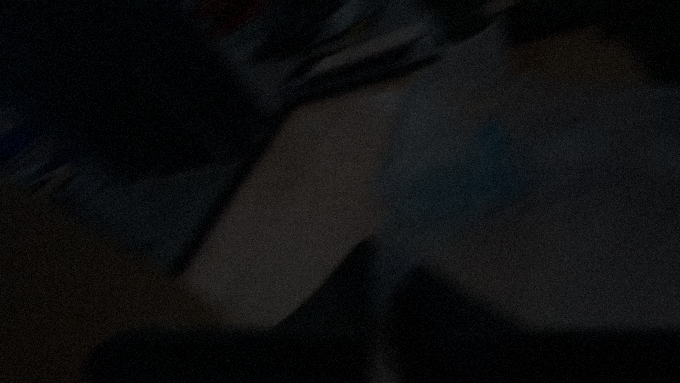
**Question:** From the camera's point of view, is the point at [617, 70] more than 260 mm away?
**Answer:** Yes

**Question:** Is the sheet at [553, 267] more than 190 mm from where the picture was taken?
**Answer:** Yes

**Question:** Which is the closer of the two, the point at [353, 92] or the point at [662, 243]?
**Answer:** The point at [662, 243]

